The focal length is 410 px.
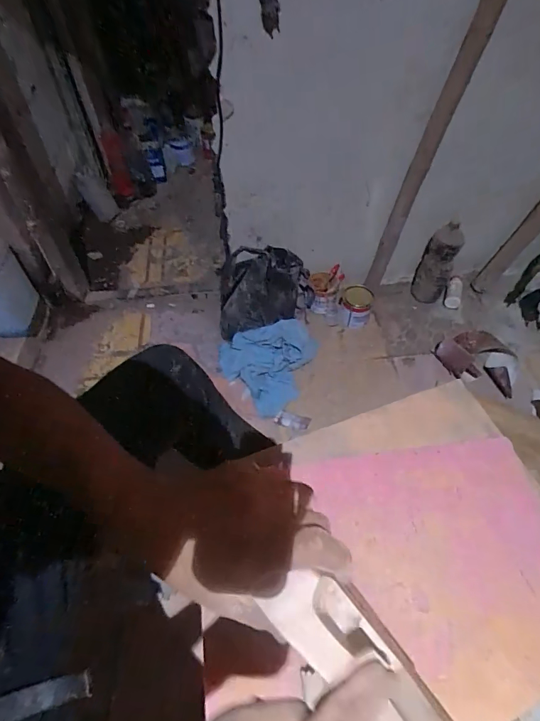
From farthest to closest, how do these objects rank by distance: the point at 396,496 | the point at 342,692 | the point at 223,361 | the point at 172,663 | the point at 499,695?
the point at 223,361 → the point at 172,663 → the point at 396,496 → the point at 499,695 → the point at 342,692

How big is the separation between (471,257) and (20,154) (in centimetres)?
145.6

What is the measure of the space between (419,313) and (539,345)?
391 mm

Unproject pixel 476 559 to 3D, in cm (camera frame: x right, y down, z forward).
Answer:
(31.2, 30.0, 61.6)

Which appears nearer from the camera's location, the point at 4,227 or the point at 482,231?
the point at 4,227

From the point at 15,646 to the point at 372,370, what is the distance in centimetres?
110.9

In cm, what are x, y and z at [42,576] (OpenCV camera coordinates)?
(-24.6, 23.4, 44.2)

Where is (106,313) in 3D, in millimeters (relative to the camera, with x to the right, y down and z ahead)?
(-564, -163, 1409)

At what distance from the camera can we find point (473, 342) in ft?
4.21

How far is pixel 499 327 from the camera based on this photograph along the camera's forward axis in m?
1.39

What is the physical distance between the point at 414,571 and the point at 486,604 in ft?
0.34

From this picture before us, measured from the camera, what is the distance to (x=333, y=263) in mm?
1498

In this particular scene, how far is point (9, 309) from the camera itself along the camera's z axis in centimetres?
127.0

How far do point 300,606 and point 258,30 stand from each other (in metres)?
1.09

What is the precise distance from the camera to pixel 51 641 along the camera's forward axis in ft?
1.42

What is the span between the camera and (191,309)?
1451 mm

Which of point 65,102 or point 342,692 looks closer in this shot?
point 342,692

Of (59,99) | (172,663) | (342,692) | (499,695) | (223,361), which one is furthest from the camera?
(59,99)

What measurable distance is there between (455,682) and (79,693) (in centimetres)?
44.8

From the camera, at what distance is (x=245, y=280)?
1.19m

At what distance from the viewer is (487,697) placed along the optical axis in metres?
0.51

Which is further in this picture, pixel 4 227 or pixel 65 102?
pixel 65 102

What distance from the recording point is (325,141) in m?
1.09
